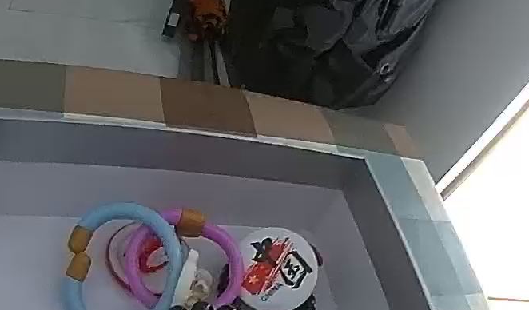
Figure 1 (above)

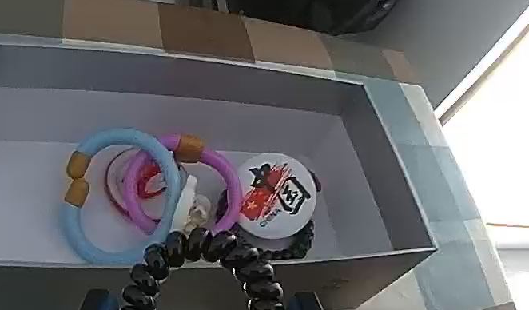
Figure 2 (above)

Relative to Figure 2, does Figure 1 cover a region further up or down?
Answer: up
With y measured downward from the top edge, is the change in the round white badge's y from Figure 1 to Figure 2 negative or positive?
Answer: negative
